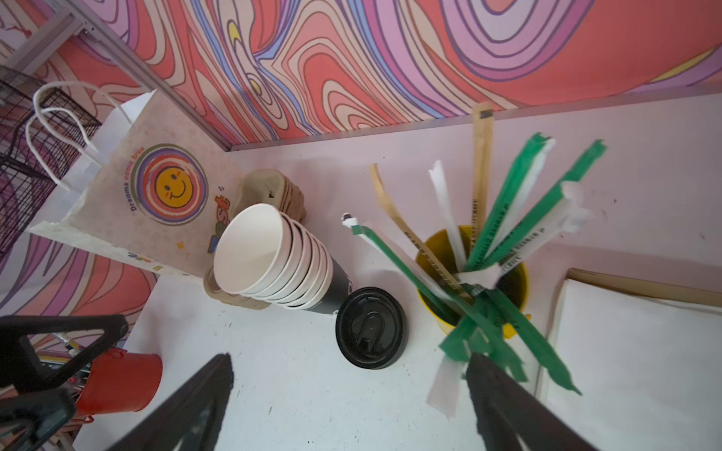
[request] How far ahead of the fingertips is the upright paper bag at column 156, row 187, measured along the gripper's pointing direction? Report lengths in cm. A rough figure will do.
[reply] about 29 centimeters
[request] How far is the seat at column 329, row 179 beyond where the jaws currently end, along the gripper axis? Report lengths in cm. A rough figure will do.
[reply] The camera can't see the seat from here.
